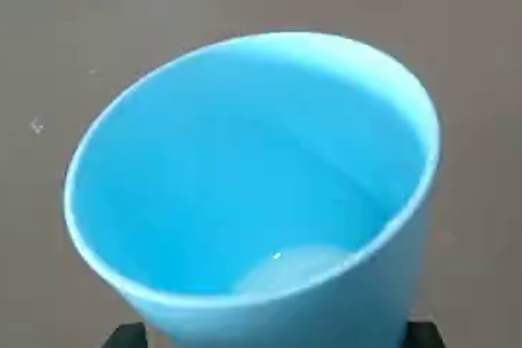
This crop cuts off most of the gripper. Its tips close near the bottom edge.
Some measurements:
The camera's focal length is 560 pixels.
Q1. Work out where to send the fingers, relative to themselves, to reach the cup seen at x=258, y=217. (in cm) Return JSON. Use signs: + is right and up and forward.
A1. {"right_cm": -0.7, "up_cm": 3.1, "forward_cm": 1.2}

